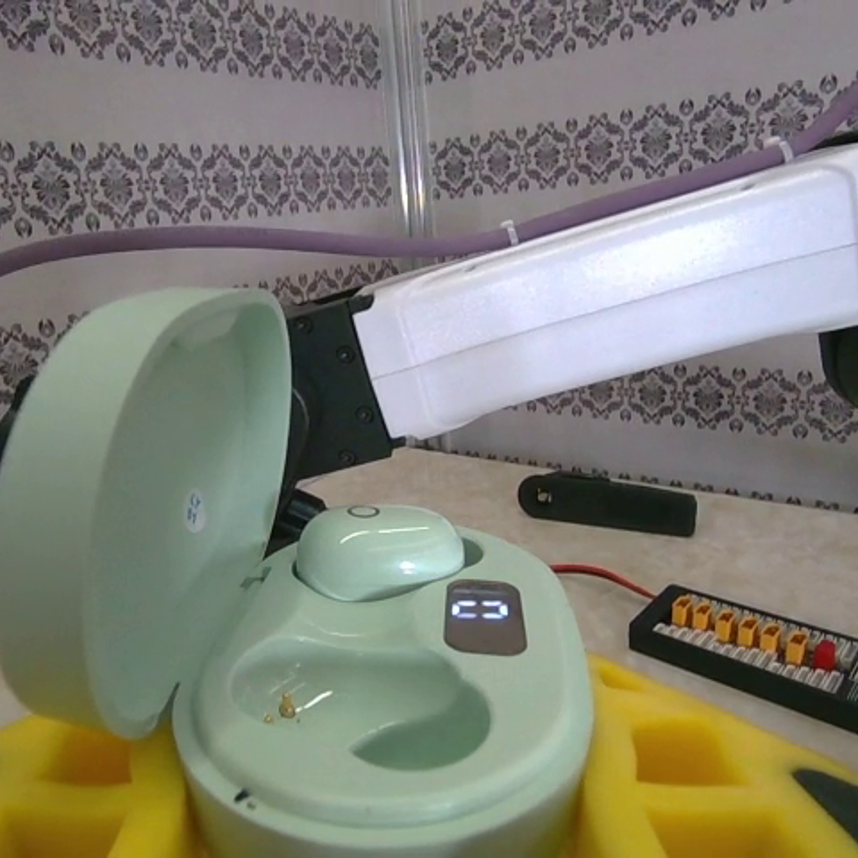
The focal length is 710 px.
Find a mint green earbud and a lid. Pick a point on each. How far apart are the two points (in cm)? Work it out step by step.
Mint green earbud: pixel (360, 553), depth: about 8.5 cm
Lid: pixel (140, 478), depth: about 6.9 cm
Offset across the image: about 2.3 cm
Depth offset = 8.5 - 6.9 = 1.6 cm
Total distance = sqrt(offset across the image^2 + depth offset^2) = sqrt(2.3^2 + 1.6^2) = 2.8 cm
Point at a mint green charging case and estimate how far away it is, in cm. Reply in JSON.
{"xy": [136, 599], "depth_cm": 6.7}
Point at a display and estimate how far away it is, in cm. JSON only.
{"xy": [483, 608], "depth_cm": 7.7}
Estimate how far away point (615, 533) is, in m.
0.63
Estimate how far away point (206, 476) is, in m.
0.09
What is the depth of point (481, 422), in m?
0.94
